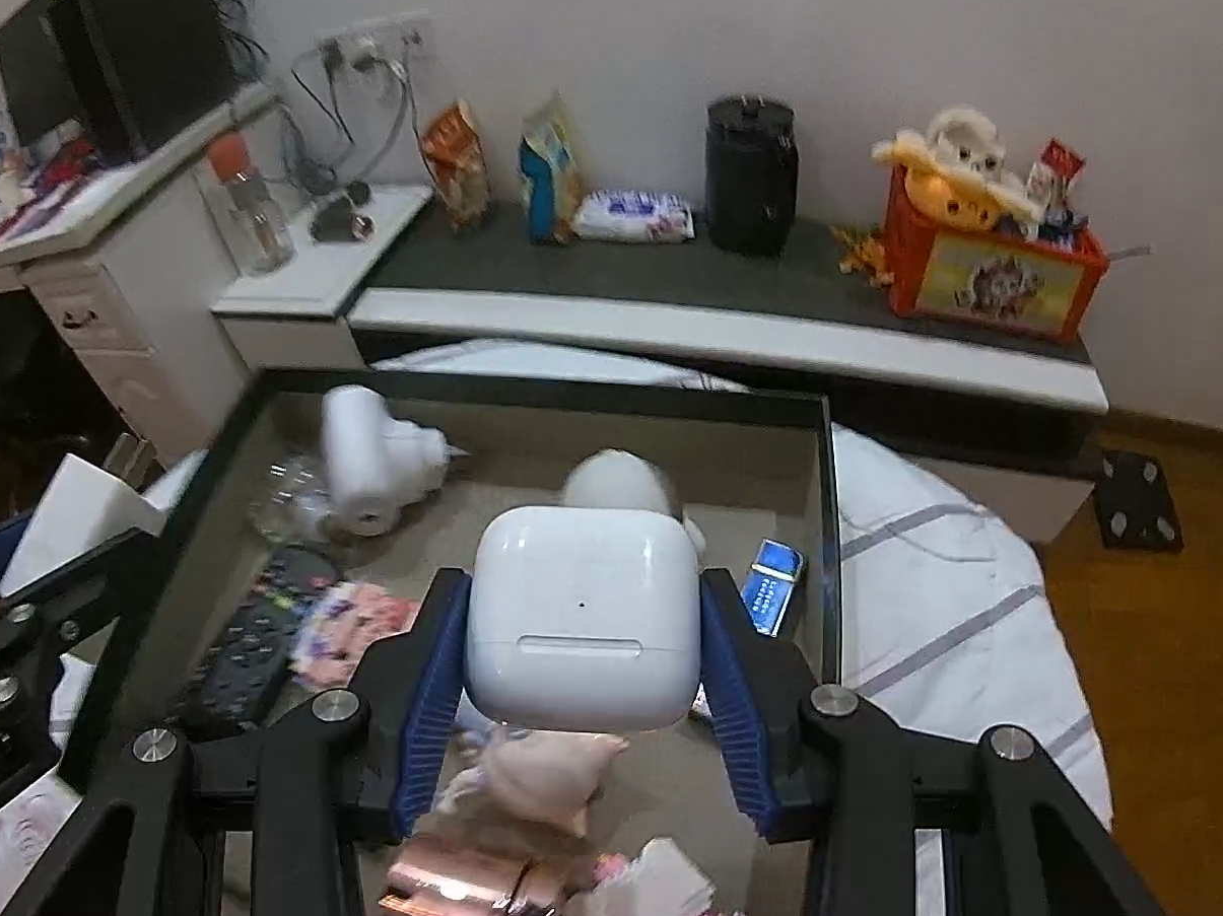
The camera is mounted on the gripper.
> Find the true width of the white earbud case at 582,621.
4.0cm
